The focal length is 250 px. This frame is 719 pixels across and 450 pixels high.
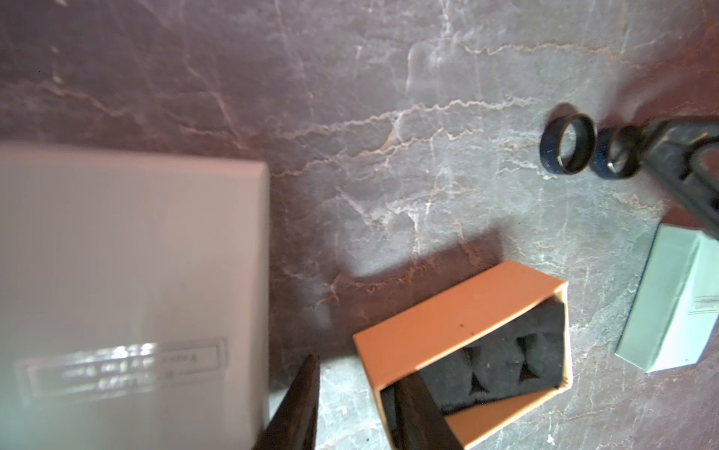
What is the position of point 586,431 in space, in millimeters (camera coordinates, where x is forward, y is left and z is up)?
(170, -156, -131)

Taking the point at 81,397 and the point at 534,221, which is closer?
the point at 81,397

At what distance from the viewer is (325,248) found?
89mm

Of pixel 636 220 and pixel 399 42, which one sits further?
pixel 636 220

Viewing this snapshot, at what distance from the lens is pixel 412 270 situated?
0.102m

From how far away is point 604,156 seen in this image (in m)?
0.114

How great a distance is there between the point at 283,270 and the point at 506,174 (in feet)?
0.315

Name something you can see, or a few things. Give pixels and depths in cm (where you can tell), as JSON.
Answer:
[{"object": "mint-green lid", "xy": [677, 303]}, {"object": "pale box", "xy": [132, 292], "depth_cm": 4.7}, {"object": "open orange box", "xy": [462, 312], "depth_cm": 9.3}]

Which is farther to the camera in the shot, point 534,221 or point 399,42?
point 534,221

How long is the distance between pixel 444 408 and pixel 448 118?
10.5 centimetres

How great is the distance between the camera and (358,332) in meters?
0.100

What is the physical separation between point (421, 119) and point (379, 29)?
2.9 centimetres

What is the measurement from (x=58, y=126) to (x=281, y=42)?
59mm

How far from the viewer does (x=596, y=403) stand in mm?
166

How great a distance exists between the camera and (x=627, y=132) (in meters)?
0.112

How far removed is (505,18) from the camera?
0.091 meters

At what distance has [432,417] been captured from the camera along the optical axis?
65mm

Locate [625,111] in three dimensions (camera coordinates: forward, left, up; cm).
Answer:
(11.9, -12.7, 4.9)
